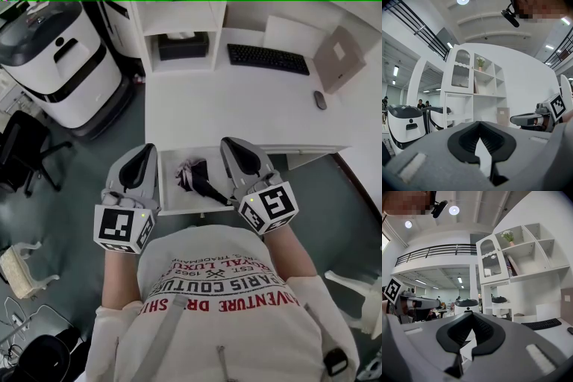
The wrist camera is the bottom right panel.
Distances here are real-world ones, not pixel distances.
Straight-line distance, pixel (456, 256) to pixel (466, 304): 1.9 meters.
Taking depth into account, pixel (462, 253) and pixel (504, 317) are 2.7 meters apart.
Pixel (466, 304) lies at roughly 1.0 meters from the camera.
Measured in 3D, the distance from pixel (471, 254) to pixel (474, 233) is 1.8 meters.
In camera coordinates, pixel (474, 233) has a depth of 2.7 meters.
